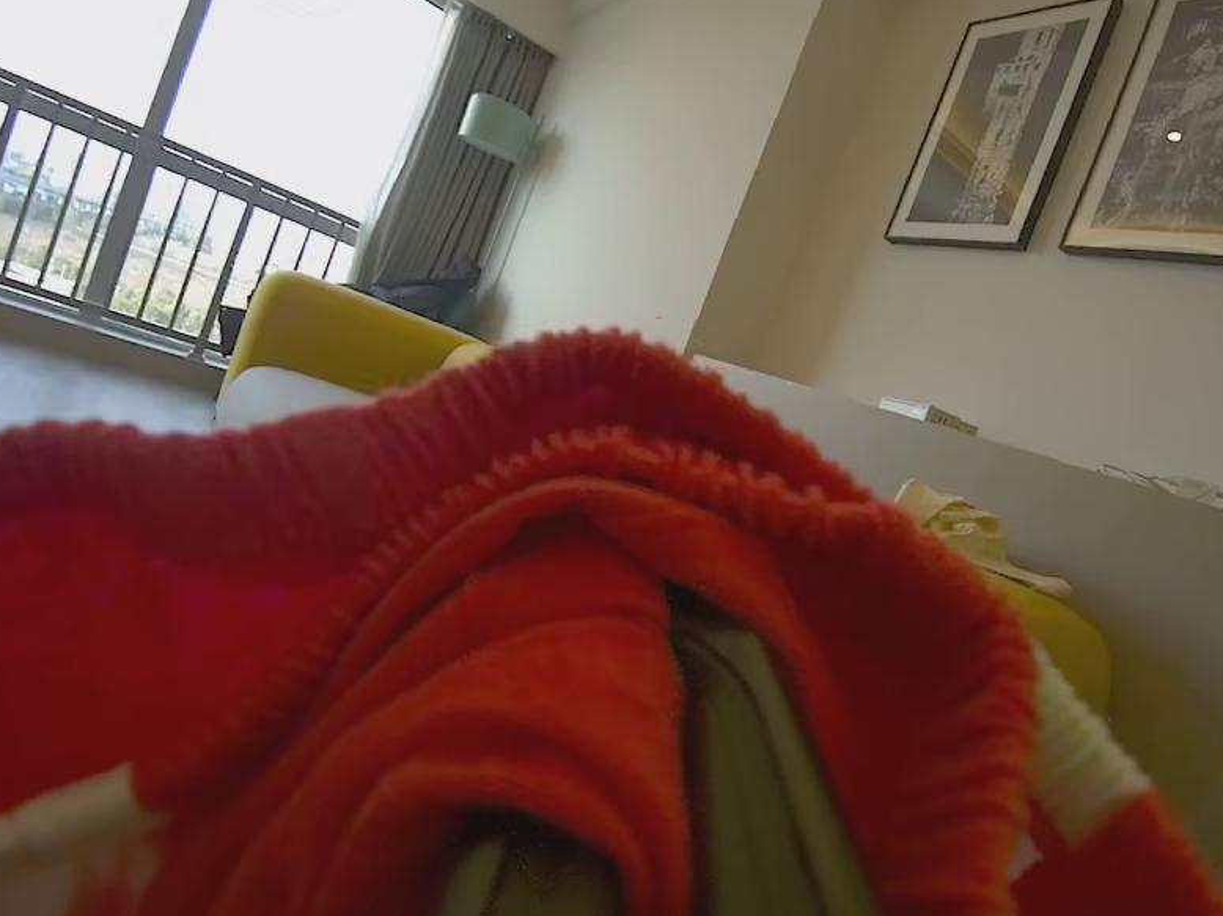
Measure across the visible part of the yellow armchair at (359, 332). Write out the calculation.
Actual size ≈ 67.6 cm
Edge pixels: (241, 329), (470, 336)
Size in the image = √((470 - 241)² + (336 - 329)²) = 229 px
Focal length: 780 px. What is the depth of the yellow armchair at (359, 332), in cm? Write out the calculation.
Depth = focal length · actual size / size in the image = 780 · 67.6 / 229 = 230.3 cm
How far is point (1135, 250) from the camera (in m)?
1.454
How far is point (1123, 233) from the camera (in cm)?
148.5
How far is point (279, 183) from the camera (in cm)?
310.8
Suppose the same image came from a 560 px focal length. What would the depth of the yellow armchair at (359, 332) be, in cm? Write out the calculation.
Depth = focal length · actual size / size in the image = 560 · 67.6 / 229 = 165.3 cm
